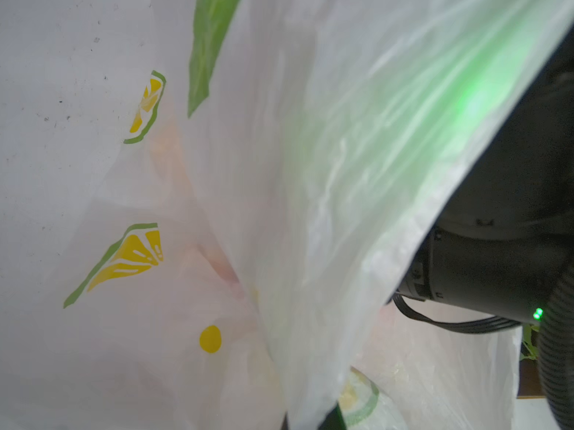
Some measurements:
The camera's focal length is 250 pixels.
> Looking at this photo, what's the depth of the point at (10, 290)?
approximately 177 millimeters
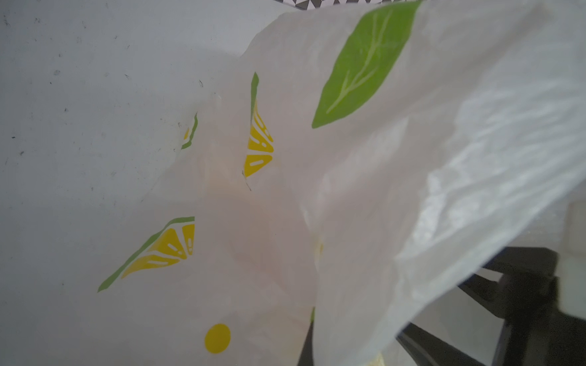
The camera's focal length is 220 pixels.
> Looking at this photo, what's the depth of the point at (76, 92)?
approximately 245 millimeters
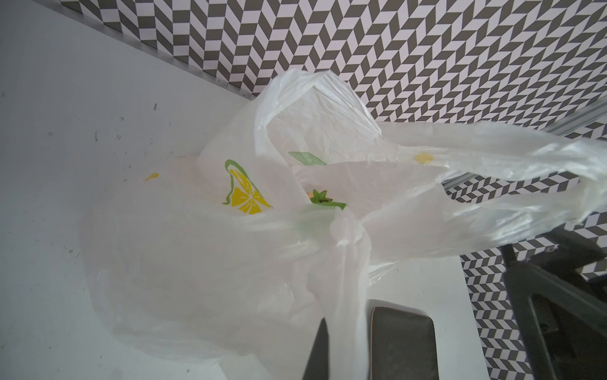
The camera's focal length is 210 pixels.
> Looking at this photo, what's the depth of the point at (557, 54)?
approximately 425 millimeters
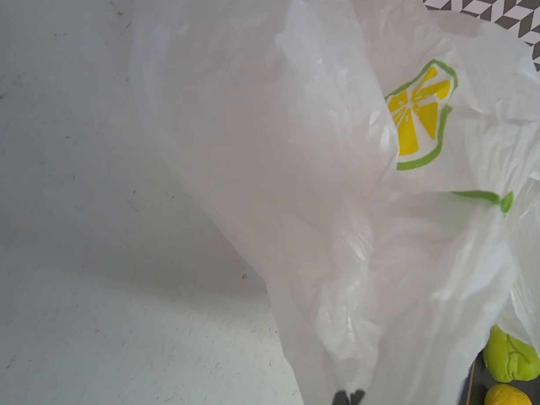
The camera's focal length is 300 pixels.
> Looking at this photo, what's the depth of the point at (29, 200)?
approximately 195 millimeters
